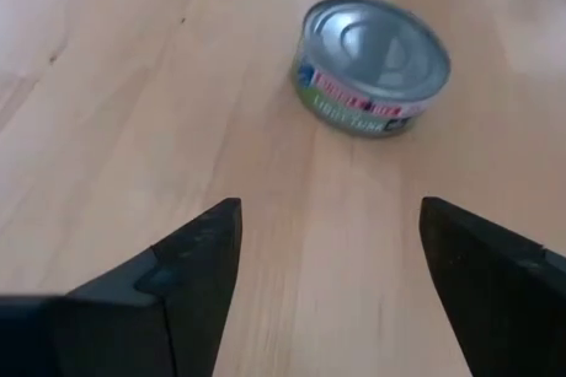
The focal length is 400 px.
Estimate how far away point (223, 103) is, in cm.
21.3
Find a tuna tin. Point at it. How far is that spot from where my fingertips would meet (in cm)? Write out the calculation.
Where the fingertips would meet: at (330, 223), depth ≈ 10.9 cm
Tuna tin: at (372, 64), depth ≈ 21.3 cm
Forward = object depth − fingertip depth = 21.3 − 10.9 = 10.4 cm
Right of the fingertips ≈ 3.2 cm
Down from the fingertips ≈ -6.7 cm
Distance = √(forward² + right² + down²) = √(10.4² + 3.2² + (-6.7)²) = 12.8 cm
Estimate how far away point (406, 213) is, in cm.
19.8
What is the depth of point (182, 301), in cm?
6.7
